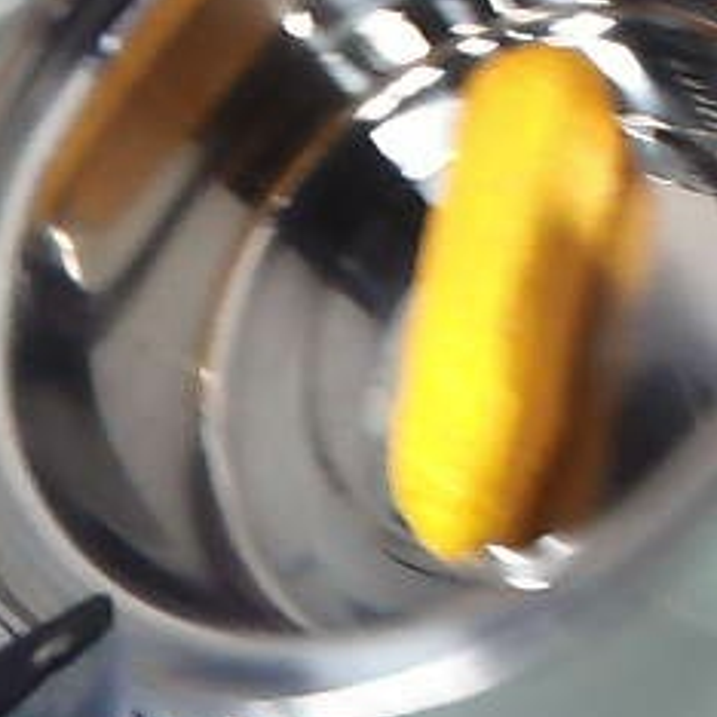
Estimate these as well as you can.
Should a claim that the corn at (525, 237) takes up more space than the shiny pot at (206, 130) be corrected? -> Yes
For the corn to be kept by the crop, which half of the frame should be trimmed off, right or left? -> Left
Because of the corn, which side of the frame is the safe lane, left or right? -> Left
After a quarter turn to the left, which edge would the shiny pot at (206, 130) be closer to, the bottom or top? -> Bottom
